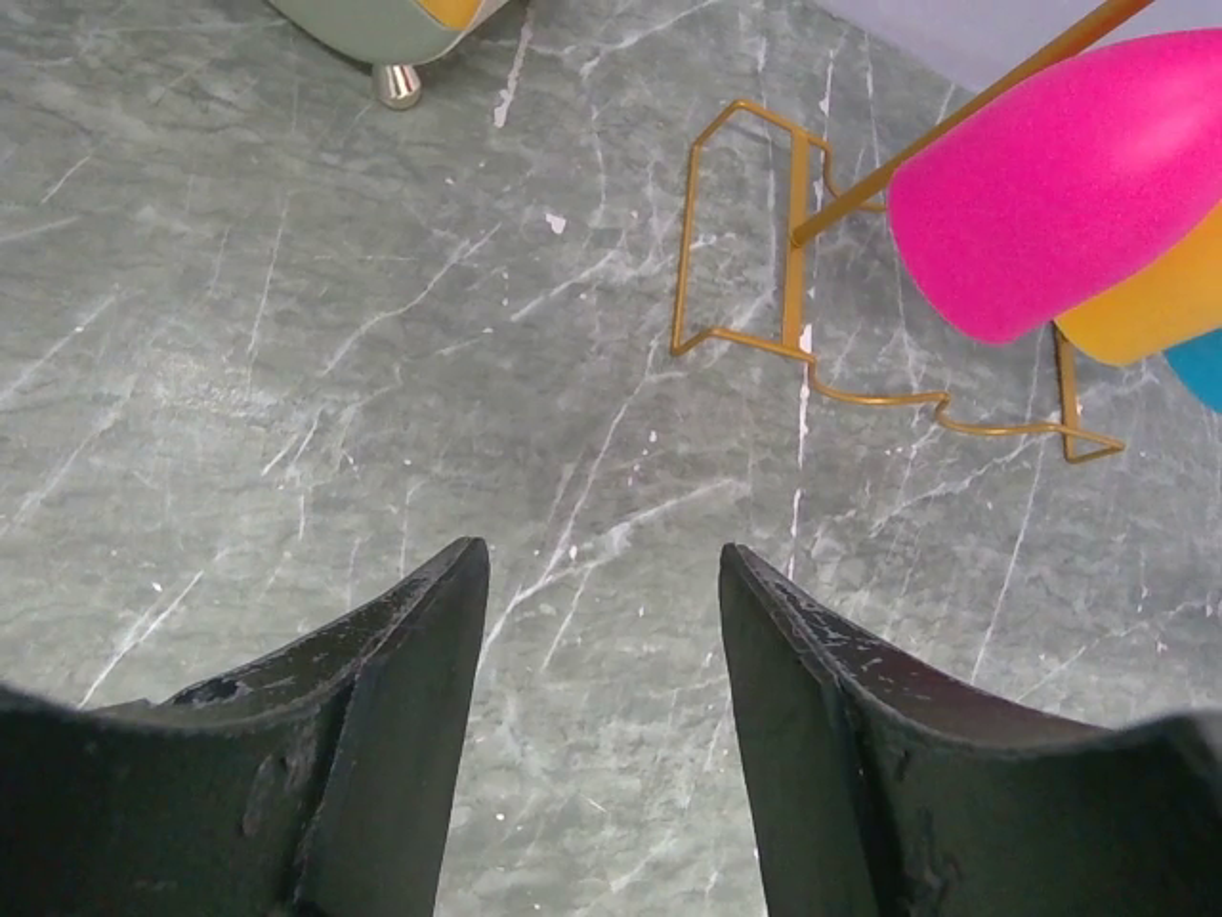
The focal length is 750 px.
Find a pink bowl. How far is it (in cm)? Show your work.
Pixel: (1041, 201)
Endpoints: (1025, 83), (1135, 271)
Size in the image = sqrt((1135 - 1025)^2 + (271 - 83)^2) = 218 px
Physical size: about 7.3 cm
Depth = focal length * physical size / size in the image = 750 * 7.3 / 218 = 25.1 cm
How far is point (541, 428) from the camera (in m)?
0.399
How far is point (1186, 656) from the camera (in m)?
0.568
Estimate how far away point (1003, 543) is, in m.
0.517
